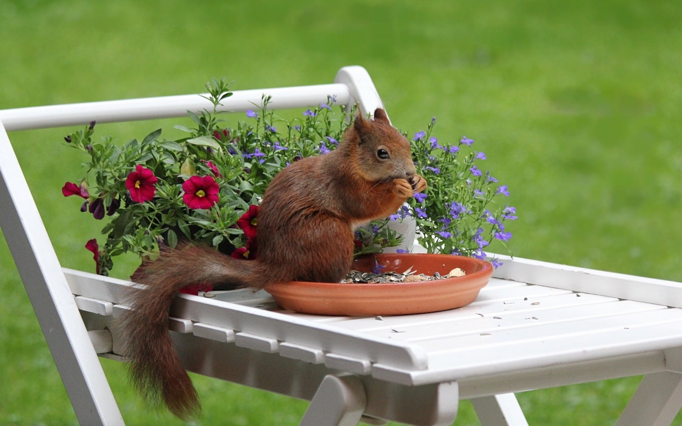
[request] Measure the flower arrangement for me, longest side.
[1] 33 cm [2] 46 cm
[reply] [2]
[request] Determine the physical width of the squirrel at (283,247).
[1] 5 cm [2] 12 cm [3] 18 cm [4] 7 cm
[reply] [4]
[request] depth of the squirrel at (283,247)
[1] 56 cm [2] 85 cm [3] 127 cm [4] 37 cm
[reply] [3]
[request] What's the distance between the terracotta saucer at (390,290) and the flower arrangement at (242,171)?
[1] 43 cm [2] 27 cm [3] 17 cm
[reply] [2]
